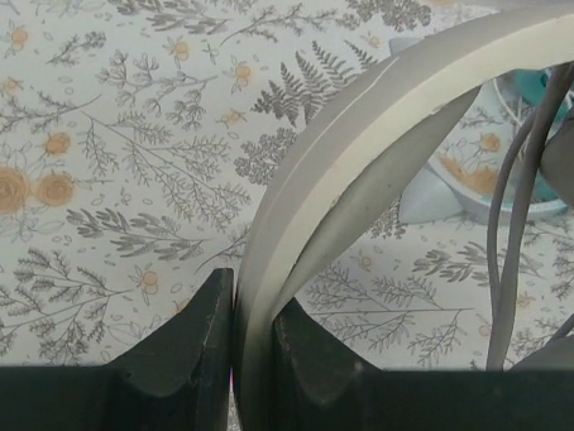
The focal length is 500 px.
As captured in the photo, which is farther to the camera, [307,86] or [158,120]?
[307,86]

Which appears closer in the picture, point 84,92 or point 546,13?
point 546,13

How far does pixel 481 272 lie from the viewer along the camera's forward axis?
1.354 feet

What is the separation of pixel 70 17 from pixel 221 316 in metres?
0.41

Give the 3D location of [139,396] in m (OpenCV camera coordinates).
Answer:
(-0.012, 0.015, 0.040)

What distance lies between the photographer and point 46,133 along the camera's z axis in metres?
0.39

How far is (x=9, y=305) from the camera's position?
0.35 metres

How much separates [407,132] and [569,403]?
8.5cm

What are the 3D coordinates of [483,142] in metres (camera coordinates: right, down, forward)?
(0.171, -0.064, 0.445)

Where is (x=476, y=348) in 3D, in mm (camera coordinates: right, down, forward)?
(147, 104, 395)

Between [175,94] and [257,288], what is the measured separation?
341 millimetres

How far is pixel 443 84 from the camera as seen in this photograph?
0.11 meters

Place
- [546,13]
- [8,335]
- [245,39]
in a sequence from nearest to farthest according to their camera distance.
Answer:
[546,13]
[8,335]
[245,39]

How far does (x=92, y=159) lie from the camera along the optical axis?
392 millimetres

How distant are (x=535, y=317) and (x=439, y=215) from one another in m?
0.11

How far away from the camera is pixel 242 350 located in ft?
0.37

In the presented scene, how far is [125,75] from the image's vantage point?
0.41 meters

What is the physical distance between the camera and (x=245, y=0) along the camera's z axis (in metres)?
0.45

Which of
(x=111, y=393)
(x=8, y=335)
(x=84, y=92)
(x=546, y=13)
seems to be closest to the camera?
(x=111, y=393)

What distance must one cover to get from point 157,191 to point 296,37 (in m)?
0.19

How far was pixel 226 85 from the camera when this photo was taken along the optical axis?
426mm

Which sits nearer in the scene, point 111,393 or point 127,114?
point 111,393

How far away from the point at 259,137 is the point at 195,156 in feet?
0.18
